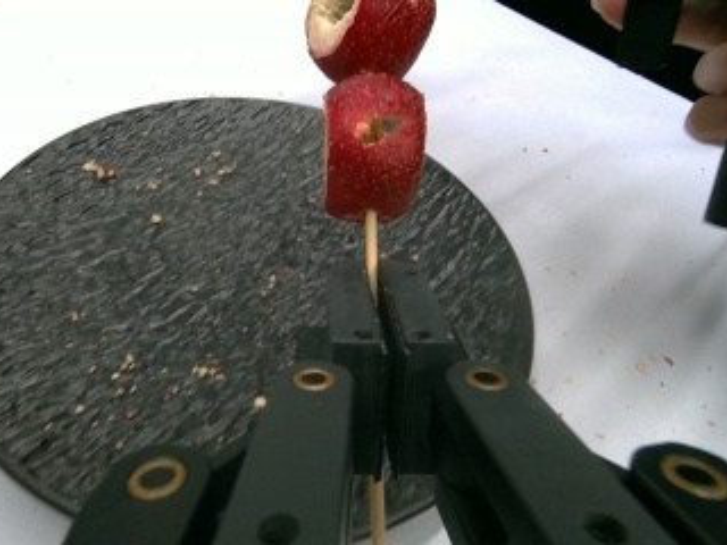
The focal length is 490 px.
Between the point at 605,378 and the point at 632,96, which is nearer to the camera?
the point at 605,378

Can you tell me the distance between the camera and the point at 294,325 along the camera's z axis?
18.1 cm

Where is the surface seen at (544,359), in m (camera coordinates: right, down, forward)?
(0.073, 0.036, 0.209)

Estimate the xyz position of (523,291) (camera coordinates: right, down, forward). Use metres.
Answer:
(0.062, 0.008, 0.200)

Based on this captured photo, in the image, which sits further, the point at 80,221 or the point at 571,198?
the point at 571,198

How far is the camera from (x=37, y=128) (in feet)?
0.77

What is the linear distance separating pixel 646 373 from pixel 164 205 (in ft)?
0.70

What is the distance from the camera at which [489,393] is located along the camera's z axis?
0.07 m

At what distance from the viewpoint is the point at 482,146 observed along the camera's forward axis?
31.2 cm

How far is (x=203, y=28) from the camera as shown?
341 millimetres

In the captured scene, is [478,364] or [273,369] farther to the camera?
[273,369]

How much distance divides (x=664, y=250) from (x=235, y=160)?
0.754ft

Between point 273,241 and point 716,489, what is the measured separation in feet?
0.56

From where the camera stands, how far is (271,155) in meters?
0.24

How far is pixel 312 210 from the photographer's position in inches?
8.79

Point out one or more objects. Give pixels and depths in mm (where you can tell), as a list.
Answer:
- lowest fruit (378, 148): 85 mm
- wooden skewer (373, 241)

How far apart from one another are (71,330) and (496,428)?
0.14 m

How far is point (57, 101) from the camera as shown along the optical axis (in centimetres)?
25.2
